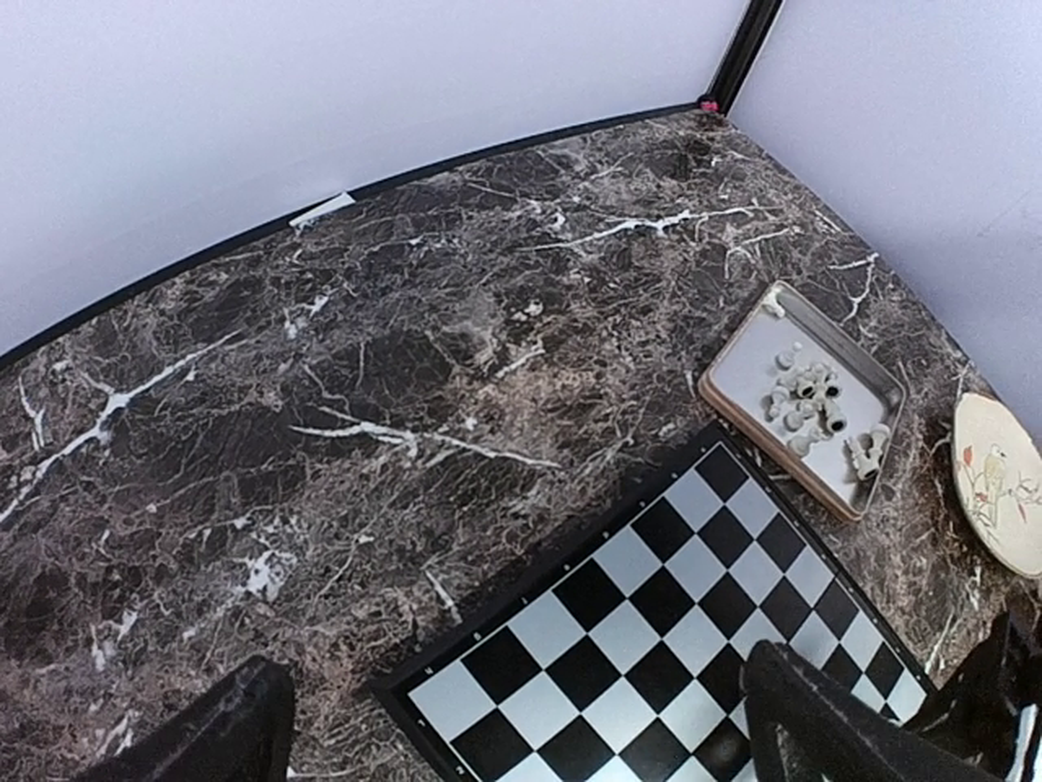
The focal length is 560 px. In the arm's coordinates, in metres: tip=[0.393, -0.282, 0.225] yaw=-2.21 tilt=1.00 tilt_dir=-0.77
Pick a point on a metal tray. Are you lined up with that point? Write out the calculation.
Metal tray: pixel (736, 383)
Spot straight below the gripper: (444, 702)
Offset right in the image ≈ 0.216 m
Offset up in the image ≈ 0.223 m
Image right, in the arm's axes = (cos(yaw), sin(yaw)) = (cos(-2.21), sin(-2.21)) = (-0.597, -0.803)
Image up, in the arm's axes = (-sin(yaw), cos(yaw)) = (0.803, -0.597)
Move = offset right * image right + offset up * image up = 0.216 * (-0.597, -0.803) + 0.223 * (0.803, -0.597) = (0.050, -0.307) m
New position = tip + move = (0.393, -0.282) + (0.050, -0.307) = (0.443, -0.589) m
Length of the move = sqrt(0.050^2 + (-0.307)^2) = 0.311 m
Lined up (within 0.02 m)? 0.311 >= 0.02, so no
